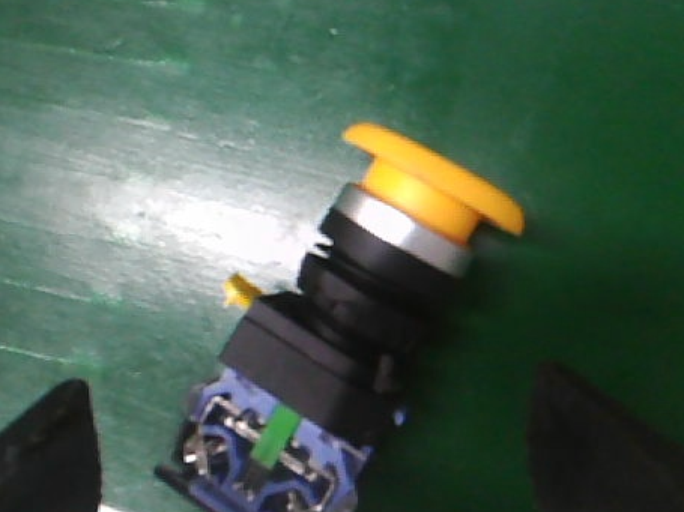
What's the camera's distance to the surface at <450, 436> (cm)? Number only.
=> 15.9
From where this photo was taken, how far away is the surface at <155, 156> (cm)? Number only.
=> 17.0
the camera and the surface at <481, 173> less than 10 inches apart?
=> Yes.
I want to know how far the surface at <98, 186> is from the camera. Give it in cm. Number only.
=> 17.1
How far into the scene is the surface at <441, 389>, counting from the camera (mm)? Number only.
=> 159
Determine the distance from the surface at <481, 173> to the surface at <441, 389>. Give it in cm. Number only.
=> 4.7
